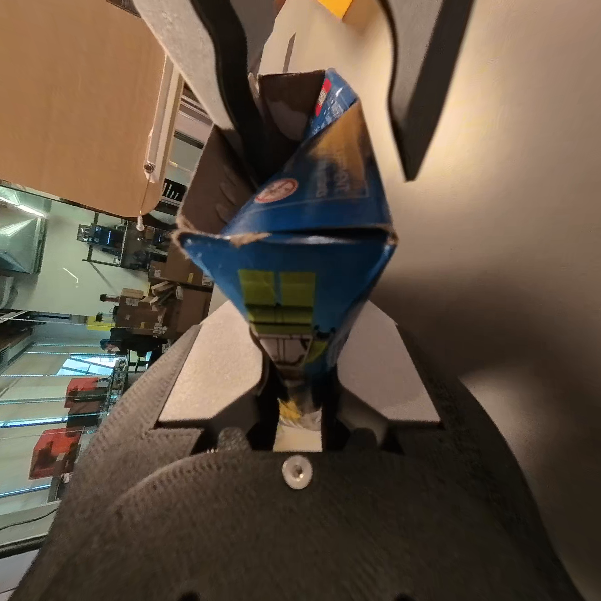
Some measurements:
[INFO] depth reading for point (170, 182): 435.8 centimetres
[INFO] the small blue cardboard lego box at (312, 260) camera depth: 4.7 centimetres
[INFO] depth difference (point (11, 564) farther than point (478, 436)): 198.3 centimetres
[INFO] point (115, 426) depth value: 6.2 centimetres
[INFO] sensor-to-point (301, 108) distance: 11.9 centimetres
[INFO] point (202, 100)/point (80, 187) farther from lens: point (80, 187)
[INFO] point (202, 100) distance from the small blue cardboard lego box at (312, 260): 7.7 centimetres
[INFO] distance point (11, 564) to point (301, 108): 376.5 centimetres
